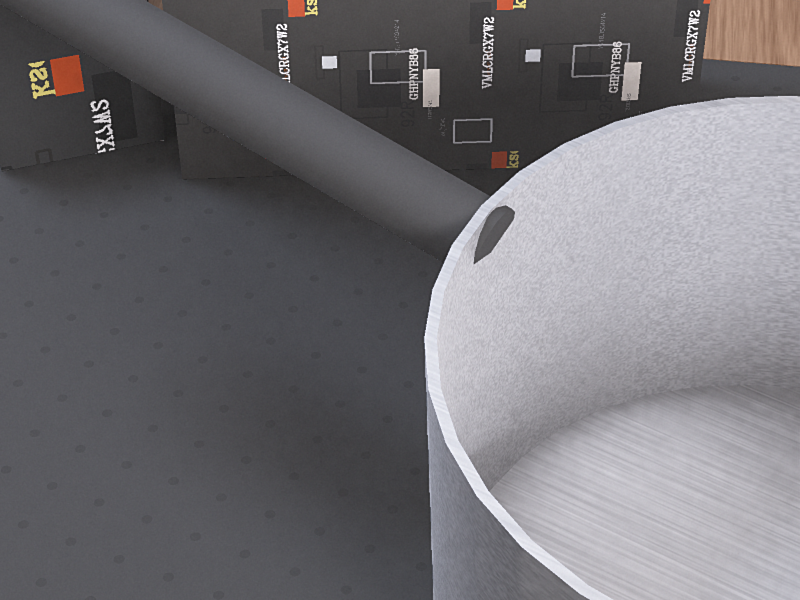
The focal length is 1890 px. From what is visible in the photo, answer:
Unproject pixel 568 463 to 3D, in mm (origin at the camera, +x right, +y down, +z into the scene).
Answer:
(52, 50, 579)

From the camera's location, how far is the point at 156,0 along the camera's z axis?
76.6 cm

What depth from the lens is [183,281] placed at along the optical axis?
64.5cm

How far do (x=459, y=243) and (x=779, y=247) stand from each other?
12.5cm

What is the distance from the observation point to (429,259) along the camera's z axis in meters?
0.652

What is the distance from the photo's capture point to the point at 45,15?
1.748 ft

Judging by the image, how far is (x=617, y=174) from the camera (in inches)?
20.92

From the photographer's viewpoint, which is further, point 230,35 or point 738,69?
point 738,69

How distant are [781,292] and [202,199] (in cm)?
21.6

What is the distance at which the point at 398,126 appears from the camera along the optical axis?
671mm

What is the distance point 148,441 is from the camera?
1.943 ft

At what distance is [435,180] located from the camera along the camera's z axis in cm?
50.1

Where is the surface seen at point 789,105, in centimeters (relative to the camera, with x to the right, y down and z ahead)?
(10.9, -5.4, 52.9)

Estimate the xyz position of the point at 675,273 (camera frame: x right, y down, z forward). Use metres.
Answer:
(0.083, -0.008, 0.566)

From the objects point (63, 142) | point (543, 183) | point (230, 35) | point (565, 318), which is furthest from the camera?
point (63, 142)

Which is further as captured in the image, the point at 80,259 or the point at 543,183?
the point at 80,259

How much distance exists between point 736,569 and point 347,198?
159 mm

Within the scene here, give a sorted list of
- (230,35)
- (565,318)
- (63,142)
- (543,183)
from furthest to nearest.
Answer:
(63,142), (230,35), (565,318), (543,183)

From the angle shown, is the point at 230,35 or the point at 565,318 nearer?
the point at 565,318

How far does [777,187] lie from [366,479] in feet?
0.499

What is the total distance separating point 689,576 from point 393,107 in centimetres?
20.8

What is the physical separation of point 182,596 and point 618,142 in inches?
7.13

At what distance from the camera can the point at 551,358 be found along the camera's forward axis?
1.847 ft
